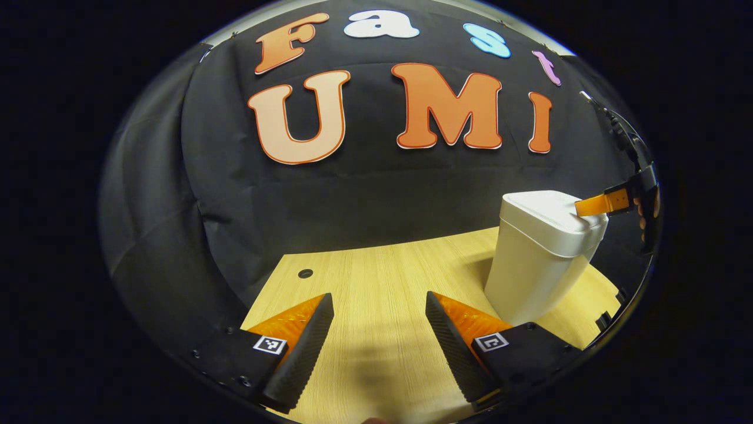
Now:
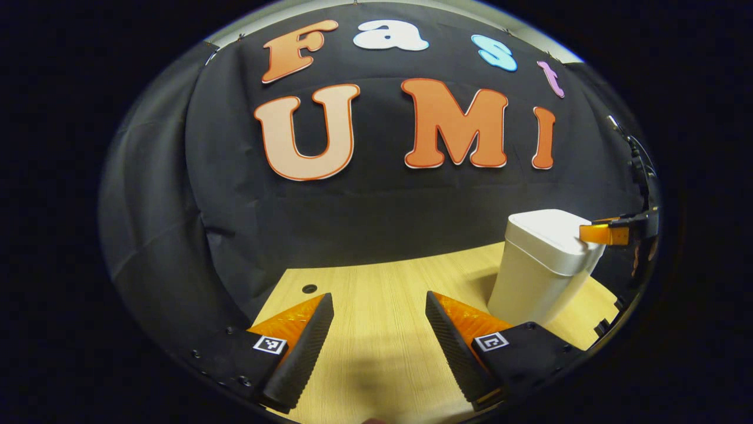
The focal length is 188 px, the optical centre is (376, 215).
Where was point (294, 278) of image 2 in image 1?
[290, 263]
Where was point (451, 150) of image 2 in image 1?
[444, 131]
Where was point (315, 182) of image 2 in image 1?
[308, 166]
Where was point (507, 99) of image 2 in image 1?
[501, 83]
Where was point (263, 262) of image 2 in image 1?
[260, 248]
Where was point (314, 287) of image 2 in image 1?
[310, 272]
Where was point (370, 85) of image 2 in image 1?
[361, 71]
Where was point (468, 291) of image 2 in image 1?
[465, 275]
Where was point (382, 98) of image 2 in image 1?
[372, 82]
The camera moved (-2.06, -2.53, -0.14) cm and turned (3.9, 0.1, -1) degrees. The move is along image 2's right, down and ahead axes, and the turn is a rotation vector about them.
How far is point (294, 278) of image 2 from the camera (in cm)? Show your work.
Match in image 1: (290, 263)
Lens distortion: too large to triangulate
Depth ≈ 65.8 cm
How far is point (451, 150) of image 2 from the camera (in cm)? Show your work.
Match in image 1: (444, 131)
Lens distortion: too large to triangulate
Depth ≈ 53.0 cm
